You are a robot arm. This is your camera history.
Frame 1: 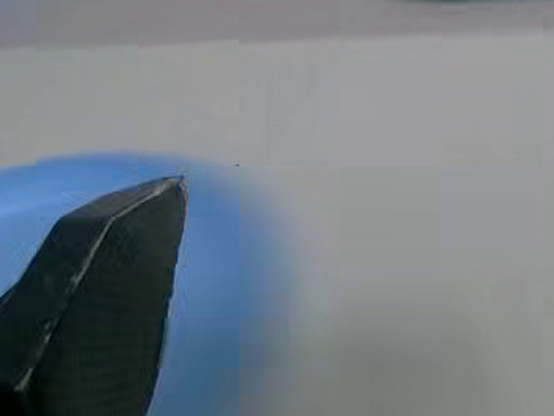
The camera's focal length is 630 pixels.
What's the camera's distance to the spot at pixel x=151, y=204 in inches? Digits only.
3.5

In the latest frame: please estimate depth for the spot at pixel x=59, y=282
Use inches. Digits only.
2.7

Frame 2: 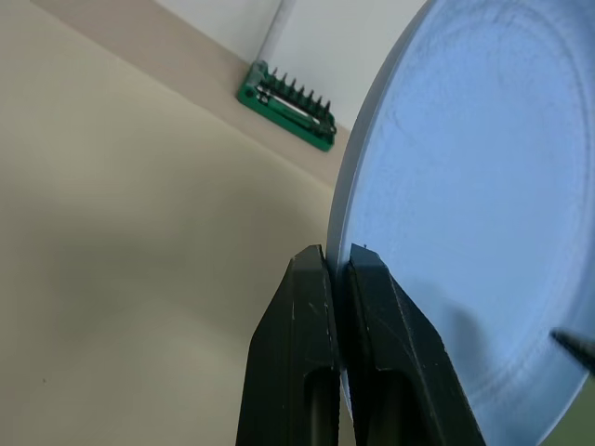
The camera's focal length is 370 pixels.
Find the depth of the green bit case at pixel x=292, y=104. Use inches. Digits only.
20.5

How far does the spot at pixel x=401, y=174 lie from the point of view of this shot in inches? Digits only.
4.5

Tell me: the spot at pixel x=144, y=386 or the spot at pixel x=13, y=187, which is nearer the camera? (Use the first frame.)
spot at pixel x=144, y=386

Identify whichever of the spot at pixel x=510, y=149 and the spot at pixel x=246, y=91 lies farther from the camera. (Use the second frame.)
spot at pixel x=246, y=91

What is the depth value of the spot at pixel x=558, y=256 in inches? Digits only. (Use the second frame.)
7.6

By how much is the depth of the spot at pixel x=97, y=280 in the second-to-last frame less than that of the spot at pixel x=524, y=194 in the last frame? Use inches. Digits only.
3.5

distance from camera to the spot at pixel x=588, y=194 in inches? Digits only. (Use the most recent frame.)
7.5

